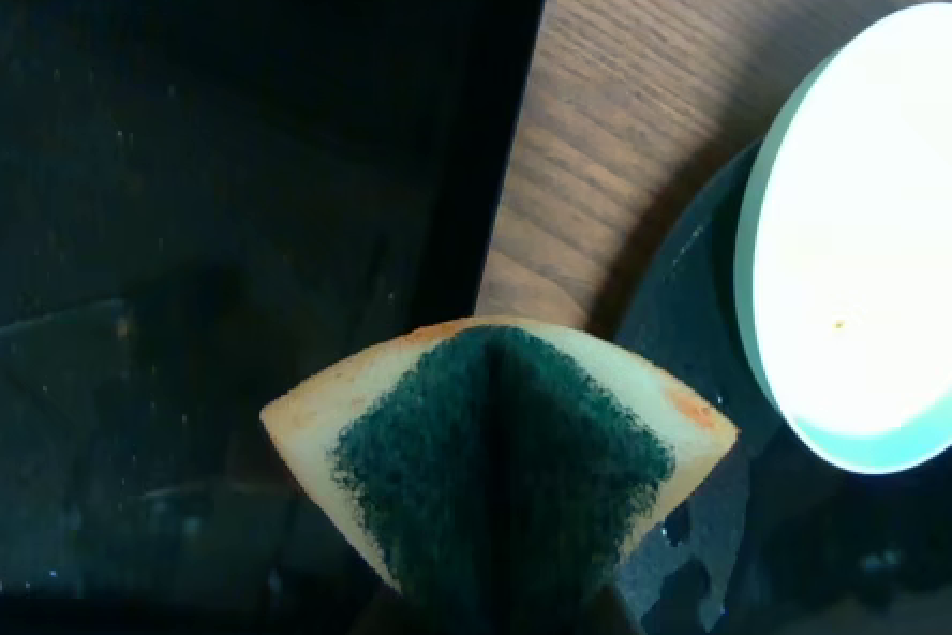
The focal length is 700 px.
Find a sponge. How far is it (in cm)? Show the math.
Pixel: (496, 447)
Edges: (374, 567), (582, 333)
Apparent span = sqrt((582 - 374)^2 + (567 - 333)^2) = 313 px
Actual span: about 3.5 cm
Distance from the camera = focal length * actual span / apparent span = 700 * 3.5 / 313 = 7.8 cm
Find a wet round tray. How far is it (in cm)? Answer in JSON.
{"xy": [944, 573], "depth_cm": 33.5}
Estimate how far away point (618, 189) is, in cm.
26.3
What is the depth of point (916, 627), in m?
0.327
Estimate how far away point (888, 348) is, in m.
0.305
